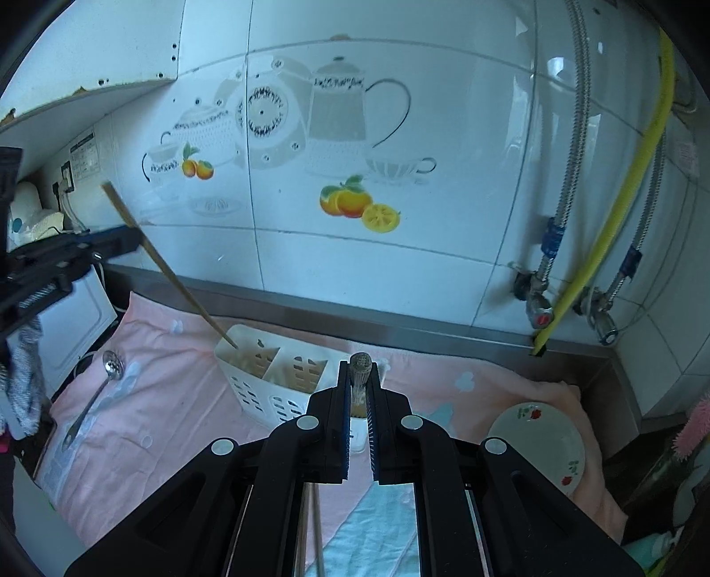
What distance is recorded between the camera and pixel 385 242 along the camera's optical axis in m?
0.334

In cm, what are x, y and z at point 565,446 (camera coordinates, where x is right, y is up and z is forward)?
(33.6, -22.9, 29.0)

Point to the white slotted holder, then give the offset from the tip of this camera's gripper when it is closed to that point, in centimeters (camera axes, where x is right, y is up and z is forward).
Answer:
(266, 377), offset (-9.9, -4.9, 15.8)

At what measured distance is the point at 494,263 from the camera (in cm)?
31.6

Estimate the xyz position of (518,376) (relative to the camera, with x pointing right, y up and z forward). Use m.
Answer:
(0.263, -0.119, 0.371)

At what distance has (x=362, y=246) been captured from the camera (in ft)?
1.129

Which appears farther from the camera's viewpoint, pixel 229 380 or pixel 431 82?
pixel 229 380

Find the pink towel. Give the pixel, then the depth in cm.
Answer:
[178,400], 36.5 cm

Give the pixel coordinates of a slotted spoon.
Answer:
(96, 391)

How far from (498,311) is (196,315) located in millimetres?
519

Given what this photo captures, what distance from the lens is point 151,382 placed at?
377 millimetres

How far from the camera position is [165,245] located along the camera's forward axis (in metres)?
0.413

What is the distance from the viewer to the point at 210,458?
6.0cm

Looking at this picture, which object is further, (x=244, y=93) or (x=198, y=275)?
(x=198, y=275)

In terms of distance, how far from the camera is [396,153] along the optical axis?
0.264m

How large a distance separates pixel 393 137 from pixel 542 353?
1.234 feet

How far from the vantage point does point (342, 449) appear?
2.86 inches

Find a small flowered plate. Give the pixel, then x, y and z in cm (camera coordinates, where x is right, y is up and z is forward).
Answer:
(539, 440), at (29.5, -22.0, 31.9)

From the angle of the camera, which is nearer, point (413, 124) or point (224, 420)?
point (413, 124)

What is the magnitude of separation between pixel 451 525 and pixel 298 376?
30.8 centimetres

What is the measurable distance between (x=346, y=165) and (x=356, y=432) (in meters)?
0.293
